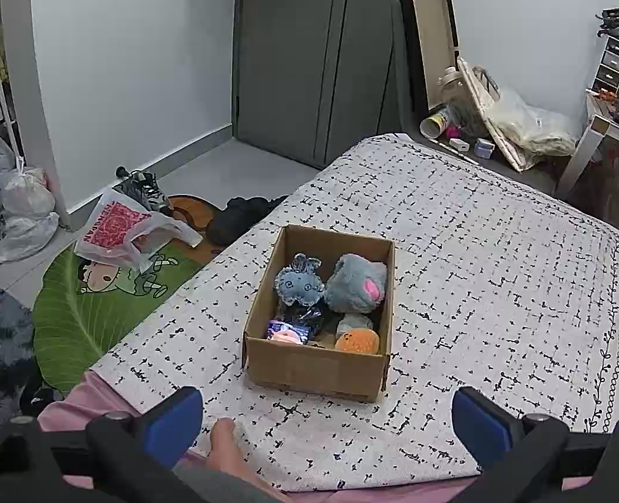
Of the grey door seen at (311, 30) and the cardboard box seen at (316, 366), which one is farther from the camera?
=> grey door
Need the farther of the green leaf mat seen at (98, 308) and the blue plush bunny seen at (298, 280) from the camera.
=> green leaf mat
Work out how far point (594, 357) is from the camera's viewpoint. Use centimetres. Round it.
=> 54
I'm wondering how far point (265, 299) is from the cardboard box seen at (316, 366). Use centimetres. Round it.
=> 11
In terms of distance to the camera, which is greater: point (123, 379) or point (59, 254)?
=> point (59, 254)
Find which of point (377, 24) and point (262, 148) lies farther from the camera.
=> point (262, 148)
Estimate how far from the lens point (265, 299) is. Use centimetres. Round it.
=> 53
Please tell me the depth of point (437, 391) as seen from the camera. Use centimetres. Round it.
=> 50
